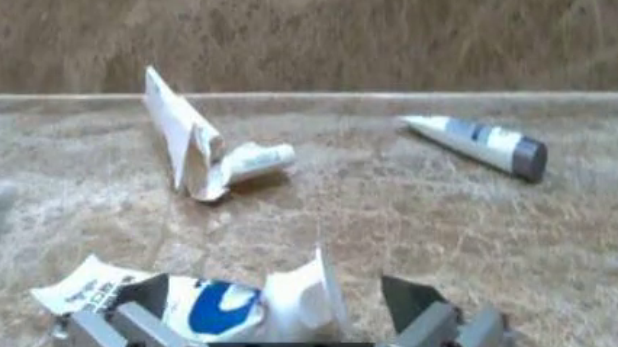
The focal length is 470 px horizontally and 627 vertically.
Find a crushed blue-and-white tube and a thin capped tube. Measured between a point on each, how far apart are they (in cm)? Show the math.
Crushed blue-and-white tube: pixel (227, 304), depth ≈ 22.6 cm
Thin capped tube: pixel (473, 141), depth ≈ 34.8 cm
Difference across the image ≈ 18.5 cm
Depth difference = 34.8 − 22.6 = 12.2 cm
Distance = √(difference across the image² + depth difference²) = √(18.5² + 12.2²) = 22.2 cm
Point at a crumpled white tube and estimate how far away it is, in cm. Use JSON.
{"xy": [198, 141], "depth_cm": 33.0}
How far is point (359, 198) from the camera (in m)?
0.32
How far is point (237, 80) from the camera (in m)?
0.51
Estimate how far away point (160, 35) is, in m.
0.52
